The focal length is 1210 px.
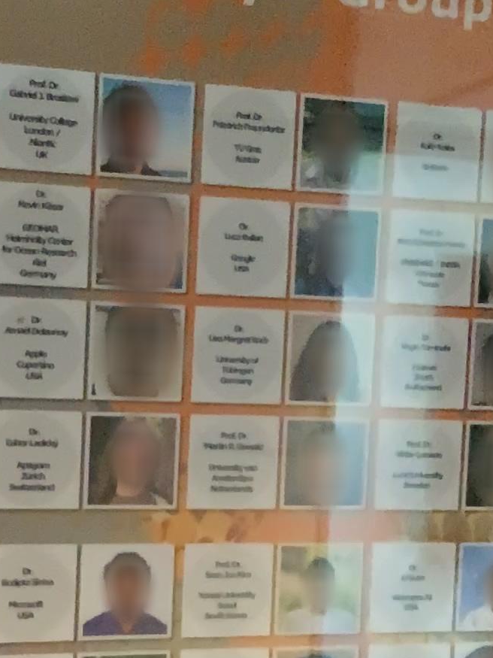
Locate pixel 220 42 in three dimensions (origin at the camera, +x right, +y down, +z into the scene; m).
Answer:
(-0.02, -0.21, 0.89)

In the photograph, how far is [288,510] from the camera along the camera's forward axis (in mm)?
910

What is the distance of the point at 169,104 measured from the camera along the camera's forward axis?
88 centimetres

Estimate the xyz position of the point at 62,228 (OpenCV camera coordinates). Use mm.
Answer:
(-130, -71, 852)

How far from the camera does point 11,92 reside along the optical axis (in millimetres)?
840

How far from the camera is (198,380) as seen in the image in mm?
887

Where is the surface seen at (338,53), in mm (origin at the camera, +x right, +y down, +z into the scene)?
(67, -204, 922)

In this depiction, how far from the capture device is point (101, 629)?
2.83 feet

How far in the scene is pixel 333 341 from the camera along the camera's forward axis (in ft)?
3.02

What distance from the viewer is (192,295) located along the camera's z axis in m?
0.88

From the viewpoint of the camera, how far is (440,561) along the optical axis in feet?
3.14

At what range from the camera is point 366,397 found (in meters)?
0.93
